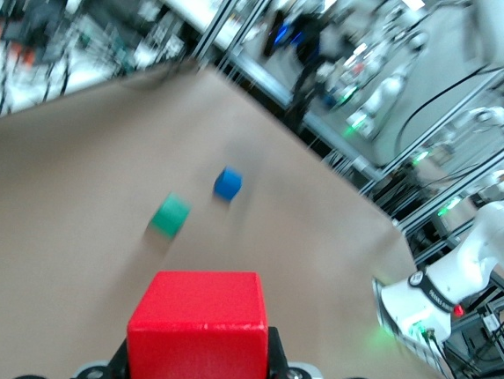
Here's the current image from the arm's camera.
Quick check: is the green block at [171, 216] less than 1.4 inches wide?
No
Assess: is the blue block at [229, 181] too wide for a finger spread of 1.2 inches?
Yes
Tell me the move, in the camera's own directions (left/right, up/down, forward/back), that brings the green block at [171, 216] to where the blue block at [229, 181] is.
Right by 4.2 inches / up by 3.3 inches / forward by 7.5 inches
